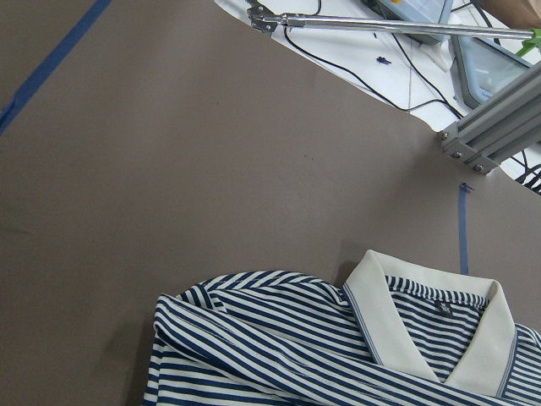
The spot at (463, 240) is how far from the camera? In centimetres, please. 40.1 cm
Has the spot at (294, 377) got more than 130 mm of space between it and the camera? Yes
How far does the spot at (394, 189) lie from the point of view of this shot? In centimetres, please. 38.9 cm
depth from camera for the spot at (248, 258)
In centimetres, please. 29.0 cm
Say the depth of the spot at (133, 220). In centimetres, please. 26.4 cm
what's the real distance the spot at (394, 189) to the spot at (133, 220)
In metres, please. 0.249 m
